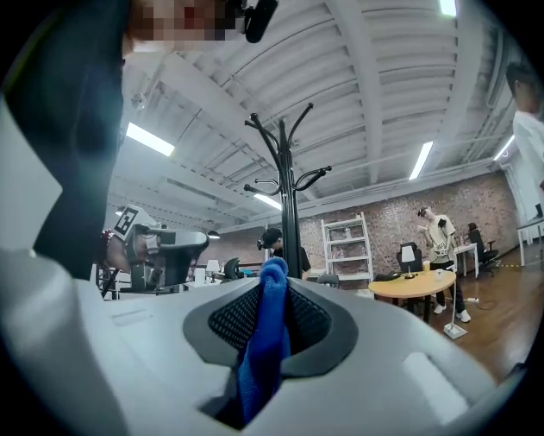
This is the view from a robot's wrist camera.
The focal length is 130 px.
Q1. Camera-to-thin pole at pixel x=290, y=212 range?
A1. 1.2 feet.

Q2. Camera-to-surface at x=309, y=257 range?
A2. 11.8 feet.

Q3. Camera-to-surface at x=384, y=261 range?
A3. 8.0 feet.

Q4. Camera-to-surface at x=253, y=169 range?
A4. 8.8 feet.

